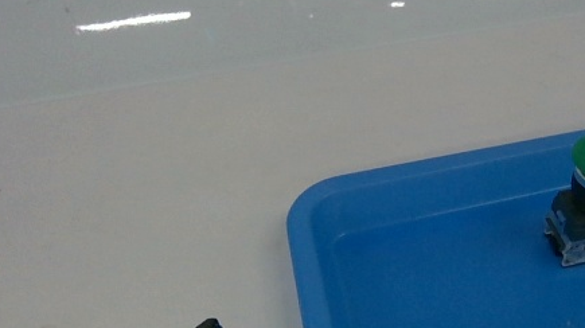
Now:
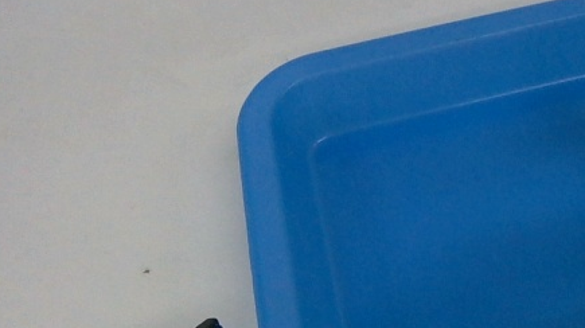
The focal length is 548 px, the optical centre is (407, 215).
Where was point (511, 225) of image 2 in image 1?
[476, 295]
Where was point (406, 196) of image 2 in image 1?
[402, 276]
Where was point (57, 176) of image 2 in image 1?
[139, 262]
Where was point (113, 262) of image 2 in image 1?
[187, 322]
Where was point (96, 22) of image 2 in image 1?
[162, 151]
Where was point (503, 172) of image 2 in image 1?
[469, 260]
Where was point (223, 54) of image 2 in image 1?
[262, 176]
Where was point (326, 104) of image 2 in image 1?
[344, 211]
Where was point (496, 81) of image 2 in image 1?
[463, 198]
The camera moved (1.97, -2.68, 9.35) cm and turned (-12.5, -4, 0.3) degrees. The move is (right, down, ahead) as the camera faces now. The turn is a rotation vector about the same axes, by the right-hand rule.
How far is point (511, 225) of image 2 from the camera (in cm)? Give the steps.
Match in image 1: (476, 295)
Lens distortion: small
Corrected for the turn = (476, 295) rotated by (12.5, 4, -0.3) degrees = (515, 175)
Shift in y = 175 − 225 = -50 px
Pixels from centre = 175 − 215 = -40 px
Depth = (focal length × move down − pixels from centre × move ahead) ÷ shift = (548 × (-2.68) − (-40) × 9.35) ÷ (-50) = (-1468.64 − (-374)) ÷ (-50) = -1094.64 ÷ (-50) = 21.9 cm
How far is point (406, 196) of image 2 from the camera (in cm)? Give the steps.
Match in image 1: (402, 276)
Lens distortion: small
Corrected for the turn = (402, 276) rotated by (12.5, 4, -0.3) degrees = (440, 156)
Shift in y = 156 − 196 = -40 px
Pixels from centre = 156 − 215 = -59 px
Depth = (focal length × move down − pixels from centre × move ahead) ÷ shift = (548 × (-2.68) − (-59) × 9.35) ÷ (-40) = (-1468.64 − (-551.65)) ÷ (-40) = -916.99 ÷ (-40) = 22.9 cm
